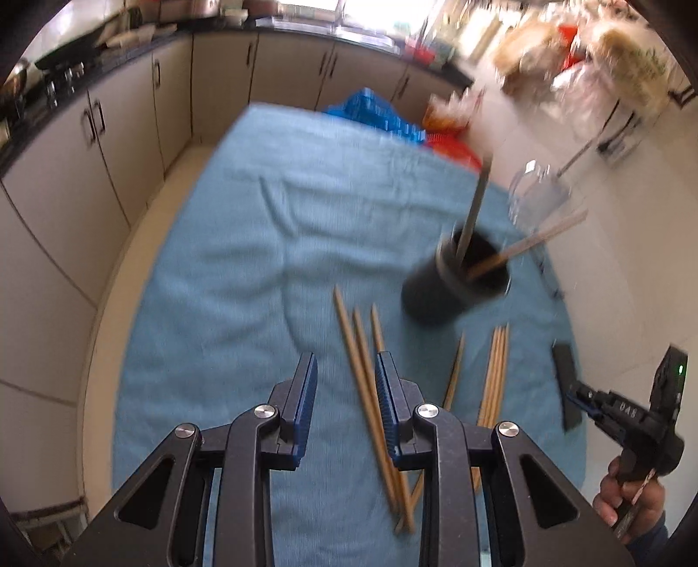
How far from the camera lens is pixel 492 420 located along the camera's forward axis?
259 mm

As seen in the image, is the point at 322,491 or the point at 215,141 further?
the point at 215,141

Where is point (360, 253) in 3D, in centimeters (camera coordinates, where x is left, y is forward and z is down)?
(-1.5, 31.4, -4.4)

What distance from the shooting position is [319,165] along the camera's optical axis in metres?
0.37

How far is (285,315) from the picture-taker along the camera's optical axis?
25.0 centimetres

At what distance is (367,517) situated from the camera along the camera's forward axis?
17.7 cm

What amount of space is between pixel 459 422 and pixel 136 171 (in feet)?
4.29

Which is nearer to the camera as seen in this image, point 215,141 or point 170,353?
point 170,353

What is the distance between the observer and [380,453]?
211mm

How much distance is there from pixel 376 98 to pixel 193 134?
1184 millimetres

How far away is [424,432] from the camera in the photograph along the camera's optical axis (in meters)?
0.07

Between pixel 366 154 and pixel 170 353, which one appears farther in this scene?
pixel 366 154

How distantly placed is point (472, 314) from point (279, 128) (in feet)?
1.41

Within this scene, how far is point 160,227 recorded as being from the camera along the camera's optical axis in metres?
1.00

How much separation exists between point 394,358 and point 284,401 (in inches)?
7.82

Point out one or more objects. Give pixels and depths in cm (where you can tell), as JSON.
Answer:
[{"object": "wrinkled blue cloth", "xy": [244, 270], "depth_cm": 25.7}, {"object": "clear glass mug", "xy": [539, 200]}, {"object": "dark cylindrical utensil holder", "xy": [458, 279], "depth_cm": 22.2}, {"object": "flat black phone-like slab", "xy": [567, 384], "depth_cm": 32.5}]

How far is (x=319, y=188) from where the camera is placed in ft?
1.14

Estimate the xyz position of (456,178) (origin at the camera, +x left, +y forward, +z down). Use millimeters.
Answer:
(-230, 494, -235)
